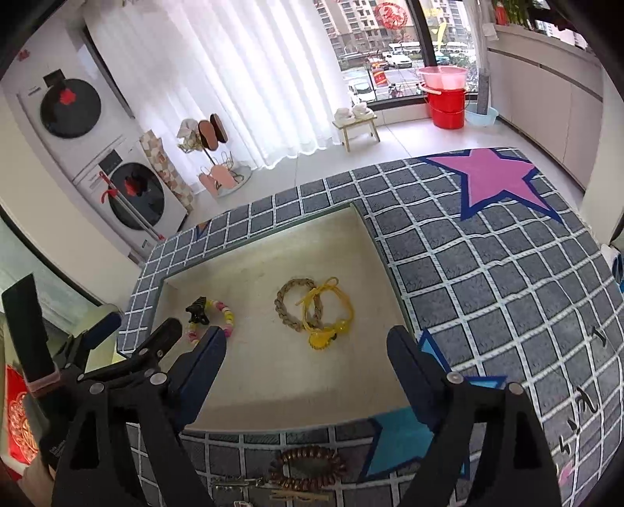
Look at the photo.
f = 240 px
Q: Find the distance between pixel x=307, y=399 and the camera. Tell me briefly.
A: Maybe 17.9 cm.
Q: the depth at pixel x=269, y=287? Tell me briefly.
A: The camera is 26.7 cm from pixel x=269, y=287.
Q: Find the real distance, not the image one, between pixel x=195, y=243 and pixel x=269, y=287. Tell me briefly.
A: Somewhere around 21.2 cm.
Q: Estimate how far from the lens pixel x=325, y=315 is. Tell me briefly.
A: That's 22.0 cm.
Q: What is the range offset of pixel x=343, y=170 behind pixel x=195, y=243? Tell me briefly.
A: Pixel x=343, y=170 is 98.5 cm farther back.
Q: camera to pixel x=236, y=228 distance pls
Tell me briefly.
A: About 36.8 cm.
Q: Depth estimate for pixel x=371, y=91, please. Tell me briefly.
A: Roughly 139.7 cm.
